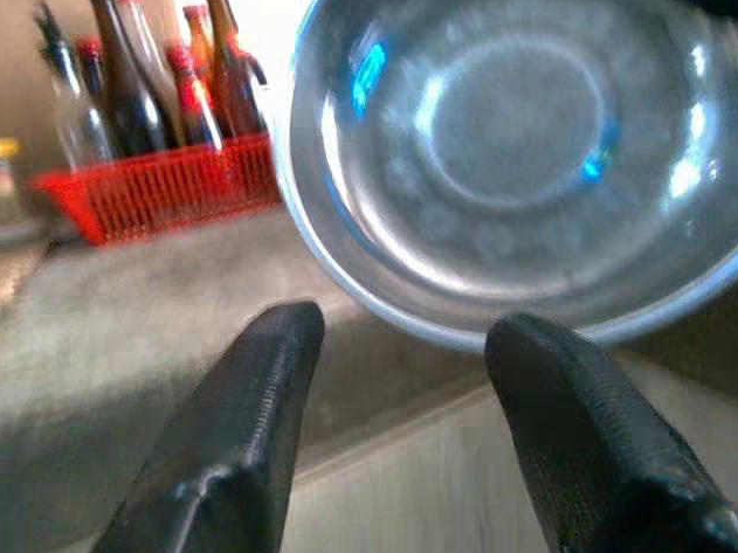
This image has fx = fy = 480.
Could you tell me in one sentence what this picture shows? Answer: Two dark gripper fingers reach toward a shiny metal bowl above a grey surface, with a red basket of bottles in the background.
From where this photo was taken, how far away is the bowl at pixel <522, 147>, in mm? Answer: It's about 173 millimeters away.
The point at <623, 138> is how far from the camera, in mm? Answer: Depth: 160 millimeters.
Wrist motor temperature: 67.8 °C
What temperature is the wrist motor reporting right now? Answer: The wrist motor is reporting 67.8 °C.
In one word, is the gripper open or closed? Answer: Open
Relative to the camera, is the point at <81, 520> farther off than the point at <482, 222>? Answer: Yes
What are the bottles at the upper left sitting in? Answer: A red plastic basket
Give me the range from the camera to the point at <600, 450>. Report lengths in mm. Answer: 61 millimeters or so.
